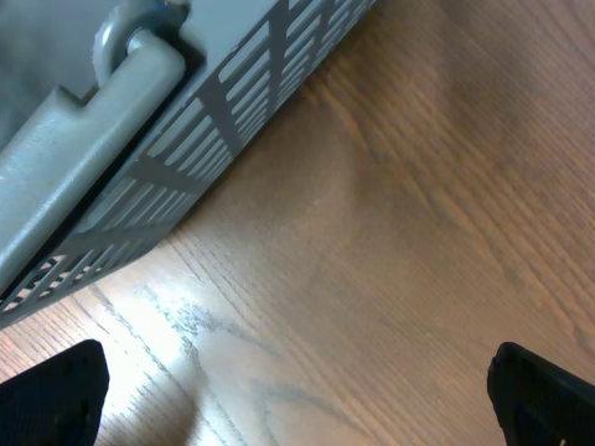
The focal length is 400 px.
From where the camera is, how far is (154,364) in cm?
34.3

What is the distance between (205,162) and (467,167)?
241 millimetres

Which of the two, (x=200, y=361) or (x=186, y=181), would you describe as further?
(x=200, y=361)

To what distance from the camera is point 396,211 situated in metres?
0.352

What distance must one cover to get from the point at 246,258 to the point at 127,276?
103mm

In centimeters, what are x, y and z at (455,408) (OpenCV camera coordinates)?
(13.7, 16.2, 34.9)

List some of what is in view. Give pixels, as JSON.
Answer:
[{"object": "grey slatted basket", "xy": [217, 124]}]

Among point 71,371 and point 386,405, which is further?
point 386,405

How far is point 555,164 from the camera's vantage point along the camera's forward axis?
0.357 m

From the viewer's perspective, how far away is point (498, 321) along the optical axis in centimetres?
35.2

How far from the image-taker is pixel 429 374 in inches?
13.75

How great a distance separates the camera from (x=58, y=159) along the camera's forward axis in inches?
2.93

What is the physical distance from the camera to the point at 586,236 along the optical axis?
1.168 feet

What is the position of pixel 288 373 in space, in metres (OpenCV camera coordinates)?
(-0.008, 0.130, 0.346)

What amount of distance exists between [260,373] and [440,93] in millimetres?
291

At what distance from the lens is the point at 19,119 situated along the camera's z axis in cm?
32.6

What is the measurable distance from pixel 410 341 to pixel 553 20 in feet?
1.032

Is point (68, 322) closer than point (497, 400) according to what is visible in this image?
No
